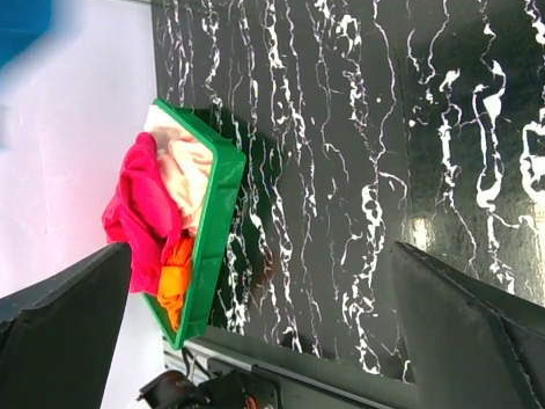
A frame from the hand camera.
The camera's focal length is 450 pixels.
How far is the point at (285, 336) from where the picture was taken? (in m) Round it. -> approx. 0.62 meters
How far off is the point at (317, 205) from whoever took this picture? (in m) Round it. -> approx. 0.55 meters
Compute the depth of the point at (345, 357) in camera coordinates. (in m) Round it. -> approx. 0.53 meters
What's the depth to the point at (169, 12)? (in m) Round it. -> approx. 0.86 meters
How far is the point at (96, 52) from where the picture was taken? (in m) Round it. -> approx. 0.91 meters
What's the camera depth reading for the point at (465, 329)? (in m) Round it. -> approx. 0.10 meters
